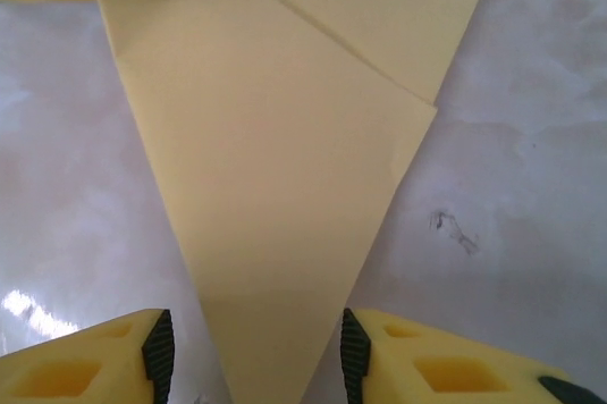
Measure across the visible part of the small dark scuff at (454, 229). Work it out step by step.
Physical size ≈ 1.4 cm
Opposite edges: (432, 214), (479, 248)
Size in pixels = √((479 − 432)² + (248 − 214)²) = 58 px
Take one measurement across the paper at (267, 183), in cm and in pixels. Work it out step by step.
Physical size ≈ 7.2 cm
Opposite edges: (170, 218), (426, 128)
Size in pixels = √((426 − 170)² + (218 − 128)²) = 271 px
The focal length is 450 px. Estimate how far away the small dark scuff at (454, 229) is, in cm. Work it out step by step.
Depth = focal length × physical size / size in pixels = 450 × 1.4 / 58 = 10.9 cm
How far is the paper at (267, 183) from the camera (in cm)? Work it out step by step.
Depth = focal length × physical size / size in pixels = 450 × 7.2 / 271 = 12.0 cm
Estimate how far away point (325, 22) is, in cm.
12.4
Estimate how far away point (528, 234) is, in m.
0.111
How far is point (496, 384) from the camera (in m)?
0.062
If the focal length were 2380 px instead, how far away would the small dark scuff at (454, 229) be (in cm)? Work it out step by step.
Depth = focal length × physical size / size in pixels = 2380 × 1.4 / 58 = 57.4 cm
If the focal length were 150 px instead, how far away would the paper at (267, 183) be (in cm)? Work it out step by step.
Depth = focal length × physical size / size in pixels = 150 × 7.2 / 271 = 4.0 cm
